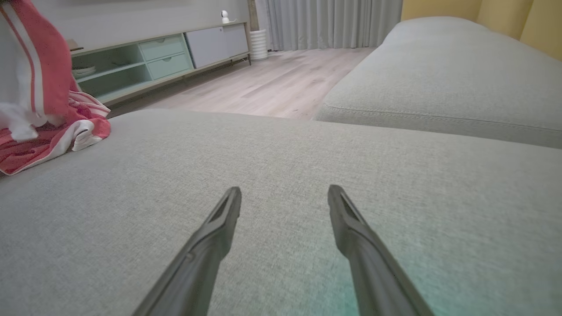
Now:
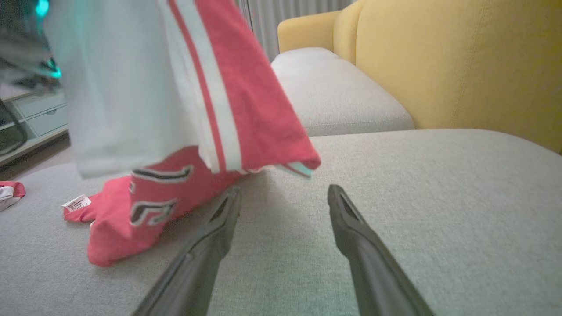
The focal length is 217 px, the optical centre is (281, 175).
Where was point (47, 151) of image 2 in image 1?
[159, 94]
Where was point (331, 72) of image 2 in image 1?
[496, 44]
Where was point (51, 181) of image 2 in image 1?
[136, 127]
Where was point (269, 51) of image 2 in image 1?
[387, 16]
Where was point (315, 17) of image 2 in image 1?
out of view
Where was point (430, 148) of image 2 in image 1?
out of view
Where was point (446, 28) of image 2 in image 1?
out of view
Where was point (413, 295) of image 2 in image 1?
on the gripper
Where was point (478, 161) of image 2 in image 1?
out of view
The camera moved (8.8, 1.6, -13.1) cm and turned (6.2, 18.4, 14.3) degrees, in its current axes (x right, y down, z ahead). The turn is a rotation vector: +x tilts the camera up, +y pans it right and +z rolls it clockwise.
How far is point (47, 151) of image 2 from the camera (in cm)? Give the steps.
Same point in image 1: (159, 94)
Lens distortion: too large to triangulate
Depth by eye: about 176.6 cm
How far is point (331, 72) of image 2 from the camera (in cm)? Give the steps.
Same point in image 1: (496, 44)
Lens distortion: too large to triangulate
Depth by eye: about 93.7 cm
